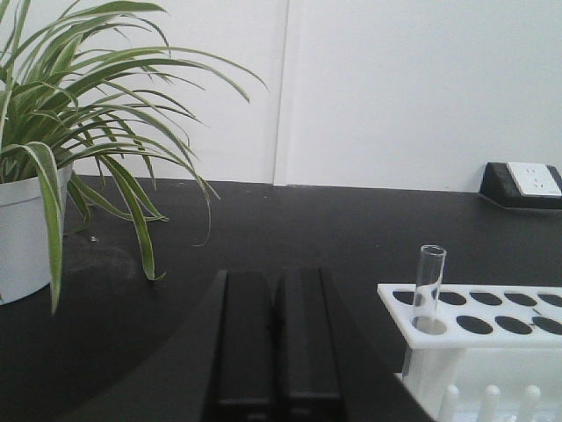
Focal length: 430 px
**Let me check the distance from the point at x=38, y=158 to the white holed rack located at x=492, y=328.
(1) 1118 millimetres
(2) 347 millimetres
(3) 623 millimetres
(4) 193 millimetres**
2

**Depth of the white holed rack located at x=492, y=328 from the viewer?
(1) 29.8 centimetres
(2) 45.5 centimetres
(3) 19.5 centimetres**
1

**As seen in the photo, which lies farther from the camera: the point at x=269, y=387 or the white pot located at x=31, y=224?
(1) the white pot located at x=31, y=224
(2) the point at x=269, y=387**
1

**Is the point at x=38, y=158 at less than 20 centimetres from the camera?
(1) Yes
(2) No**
2

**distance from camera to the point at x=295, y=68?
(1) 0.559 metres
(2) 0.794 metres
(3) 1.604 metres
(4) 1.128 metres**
2

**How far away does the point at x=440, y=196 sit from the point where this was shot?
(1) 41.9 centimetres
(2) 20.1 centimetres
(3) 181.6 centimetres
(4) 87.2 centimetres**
4

